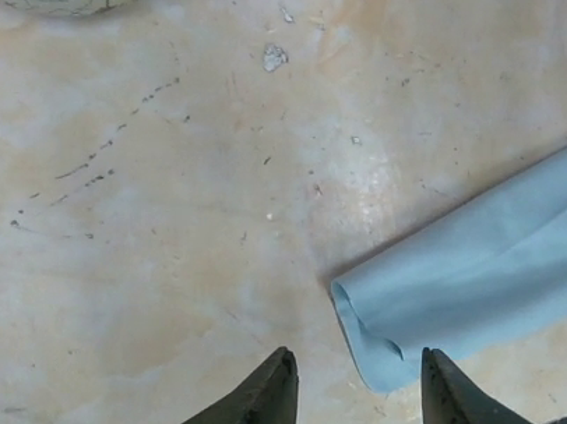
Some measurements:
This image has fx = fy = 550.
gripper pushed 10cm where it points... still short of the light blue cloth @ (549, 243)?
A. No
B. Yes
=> A
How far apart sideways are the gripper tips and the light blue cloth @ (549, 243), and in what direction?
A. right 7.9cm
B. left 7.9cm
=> A
